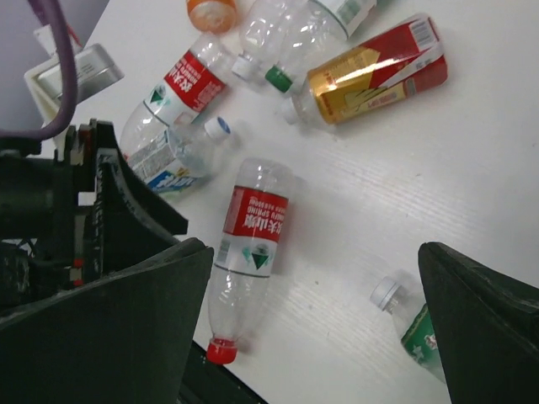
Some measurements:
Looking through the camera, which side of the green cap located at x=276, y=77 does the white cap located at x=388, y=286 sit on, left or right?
Right

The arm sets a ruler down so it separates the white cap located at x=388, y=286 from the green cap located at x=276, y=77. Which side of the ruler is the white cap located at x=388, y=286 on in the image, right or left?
Right

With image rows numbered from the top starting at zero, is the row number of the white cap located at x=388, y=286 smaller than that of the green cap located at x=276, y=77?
No

